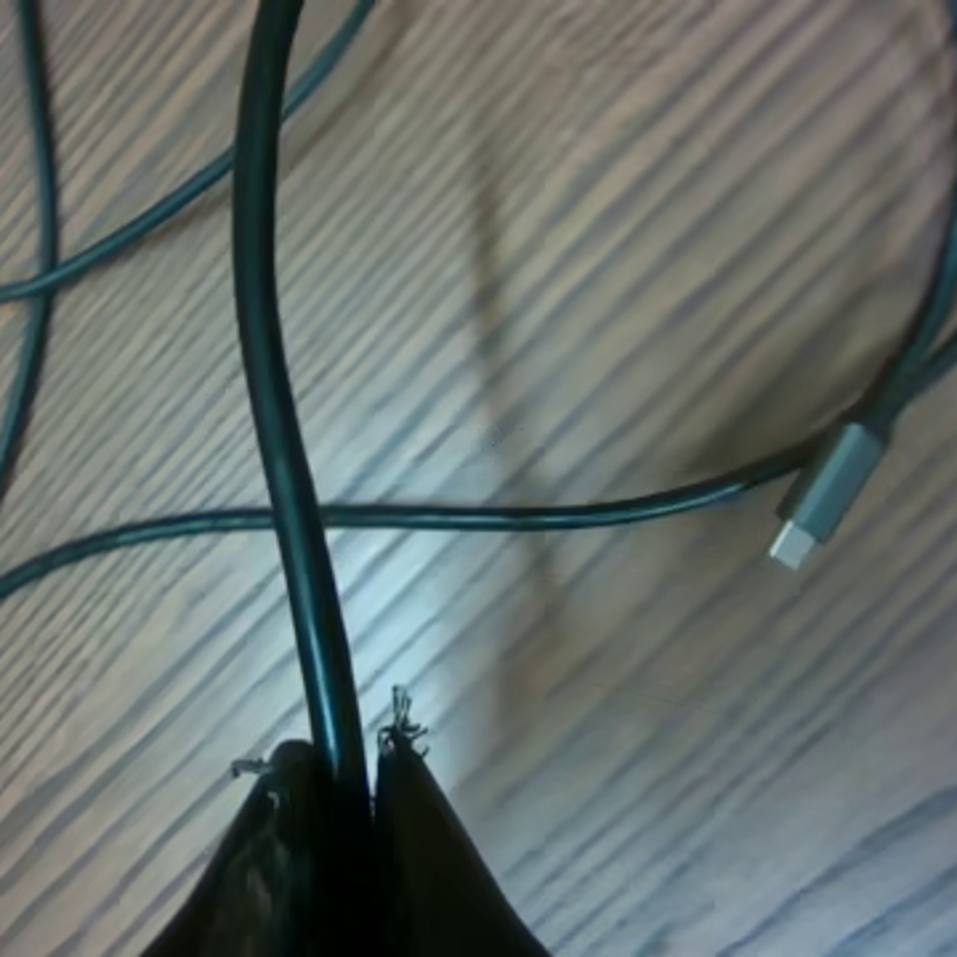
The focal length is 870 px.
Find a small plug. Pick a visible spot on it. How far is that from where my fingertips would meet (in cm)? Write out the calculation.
Where the fingertips would meet: at (365, 791), depth ≈ 9.5 cm
Small plug: at (820, 495), depth ≈ 16.5 cm
Forward = object depth − fingertip depth = 16.5 − 9.5 = 7.0 cm
Right of the fingertips ≈ 8.7 cm
Down from the fingertips ≈ -3.1 cm
Distance = √(forward² + right² + down²) = √(7.0² + 8.7² + (-3.1)²) = 11.6 cm
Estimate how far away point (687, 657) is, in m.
0.176
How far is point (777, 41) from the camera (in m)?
0.173
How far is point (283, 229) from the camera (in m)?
0.195
